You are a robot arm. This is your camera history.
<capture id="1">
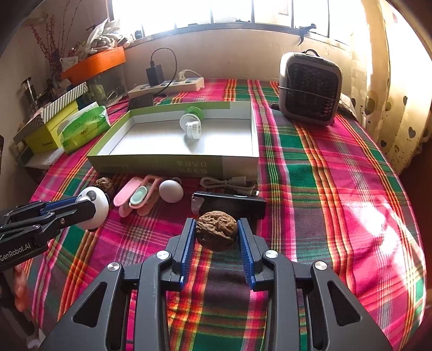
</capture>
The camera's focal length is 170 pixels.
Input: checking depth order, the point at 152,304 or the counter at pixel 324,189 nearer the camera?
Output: the point at 152,304
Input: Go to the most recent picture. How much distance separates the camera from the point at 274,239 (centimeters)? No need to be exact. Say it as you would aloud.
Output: fourteen centimetres
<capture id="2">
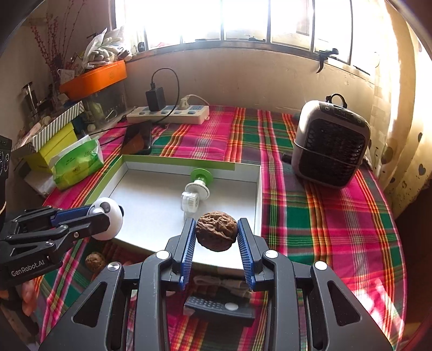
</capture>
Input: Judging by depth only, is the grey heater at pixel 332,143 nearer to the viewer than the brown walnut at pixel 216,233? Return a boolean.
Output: false
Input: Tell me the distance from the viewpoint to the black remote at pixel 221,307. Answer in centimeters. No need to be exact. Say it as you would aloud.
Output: twelve centimetres
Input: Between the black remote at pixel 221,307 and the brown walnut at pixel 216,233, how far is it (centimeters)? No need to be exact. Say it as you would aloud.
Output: eight centimetres
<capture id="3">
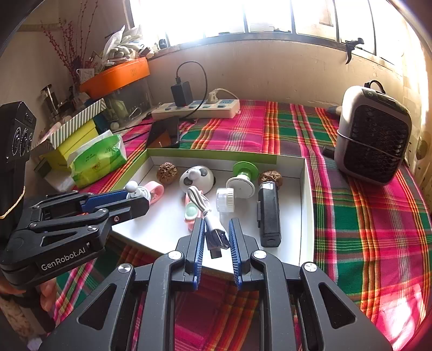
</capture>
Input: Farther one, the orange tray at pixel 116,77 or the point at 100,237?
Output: the orange tray at pixel 116,77
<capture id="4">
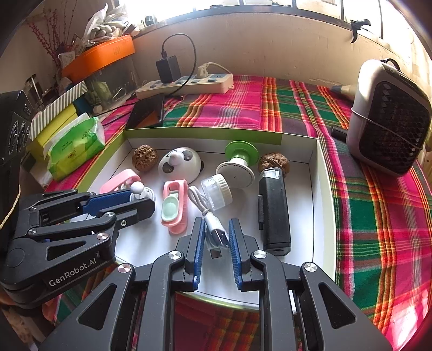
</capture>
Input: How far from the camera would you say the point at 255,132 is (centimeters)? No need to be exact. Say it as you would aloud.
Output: fifteen centimetres
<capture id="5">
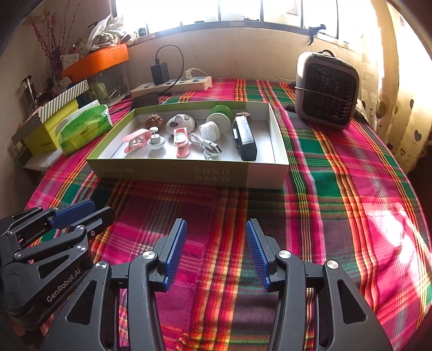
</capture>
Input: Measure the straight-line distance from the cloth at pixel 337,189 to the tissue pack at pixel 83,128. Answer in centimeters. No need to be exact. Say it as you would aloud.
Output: forty-five centimetres
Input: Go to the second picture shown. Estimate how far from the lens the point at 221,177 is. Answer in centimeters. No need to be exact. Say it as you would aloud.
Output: twenty-six centimetres
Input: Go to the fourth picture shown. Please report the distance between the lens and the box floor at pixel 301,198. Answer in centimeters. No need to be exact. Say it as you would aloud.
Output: fourteen centimetres
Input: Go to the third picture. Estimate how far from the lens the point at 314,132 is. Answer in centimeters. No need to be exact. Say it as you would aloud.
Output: twenty-nine centimetres
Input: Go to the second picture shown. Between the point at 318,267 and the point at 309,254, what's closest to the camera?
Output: the point at 318,267
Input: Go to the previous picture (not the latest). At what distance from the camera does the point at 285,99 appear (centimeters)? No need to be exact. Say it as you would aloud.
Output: twenty-seven centimetres
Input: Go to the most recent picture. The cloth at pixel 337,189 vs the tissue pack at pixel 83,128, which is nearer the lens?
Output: the cloth
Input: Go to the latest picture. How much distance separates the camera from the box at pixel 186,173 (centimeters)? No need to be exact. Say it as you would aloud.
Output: sixteen centimetres
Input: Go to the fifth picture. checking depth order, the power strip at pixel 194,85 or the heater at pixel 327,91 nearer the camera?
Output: the heater
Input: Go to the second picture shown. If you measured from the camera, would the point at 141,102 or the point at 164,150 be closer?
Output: the point at 164,150
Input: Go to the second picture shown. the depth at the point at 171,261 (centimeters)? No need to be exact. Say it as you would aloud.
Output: seven centimetres
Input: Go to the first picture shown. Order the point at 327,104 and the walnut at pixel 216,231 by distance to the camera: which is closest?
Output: the walnut at pixel 216,231
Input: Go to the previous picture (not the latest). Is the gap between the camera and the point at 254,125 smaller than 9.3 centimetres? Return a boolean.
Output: false
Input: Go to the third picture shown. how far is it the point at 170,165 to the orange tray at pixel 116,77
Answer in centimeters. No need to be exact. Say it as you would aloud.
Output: forty centimetres
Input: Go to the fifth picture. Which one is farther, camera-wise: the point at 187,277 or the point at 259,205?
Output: the point at 259,205
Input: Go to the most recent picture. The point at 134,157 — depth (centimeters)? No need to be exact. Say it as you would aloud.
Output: twenty-two centimetres
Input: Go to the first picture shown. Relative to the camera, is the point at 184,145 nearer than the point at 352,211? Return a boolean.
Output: false
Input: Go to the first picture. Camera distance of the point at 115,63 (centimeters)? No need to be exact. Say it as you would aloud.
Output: forty-two centimetres
